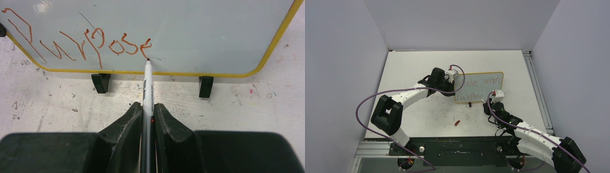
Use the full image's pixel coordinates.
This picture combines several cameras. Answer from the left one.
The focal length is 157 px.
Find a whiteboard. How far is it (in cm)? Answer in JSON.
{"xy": [216, 32], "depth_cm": 14.0}
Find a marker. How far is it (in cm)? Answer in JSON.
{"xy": [148, 86], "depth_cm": 14.7}
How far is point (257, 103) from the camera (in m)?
0.187
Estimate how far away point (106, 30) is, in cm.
16.5
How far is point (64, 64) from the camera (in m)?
0.220
